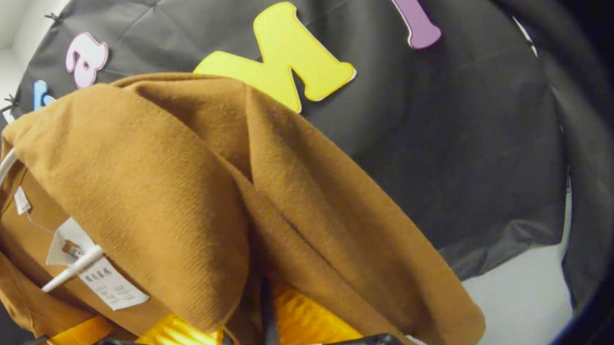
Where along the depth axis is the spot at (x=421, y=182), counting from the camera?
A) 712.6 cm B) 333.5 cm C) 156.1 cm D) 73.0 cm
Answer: D) 73.0 cm
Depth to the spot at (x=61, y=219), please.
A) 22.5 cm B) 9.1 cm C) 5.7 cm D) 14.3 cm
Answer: B) 9.1 cm
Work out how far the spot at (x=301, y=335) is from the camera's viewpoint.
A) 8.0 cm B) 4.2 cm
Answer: A) 8.0 cm
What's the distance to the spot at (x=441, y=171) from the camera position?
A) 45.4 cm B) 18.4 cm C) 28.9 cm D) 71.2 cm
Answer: D) 71.2 cm
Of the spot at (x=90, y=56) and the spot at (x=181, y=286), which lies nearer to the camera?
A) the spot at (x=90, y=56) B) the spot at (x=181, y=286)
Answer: B) the spot at (x=181, y=286)
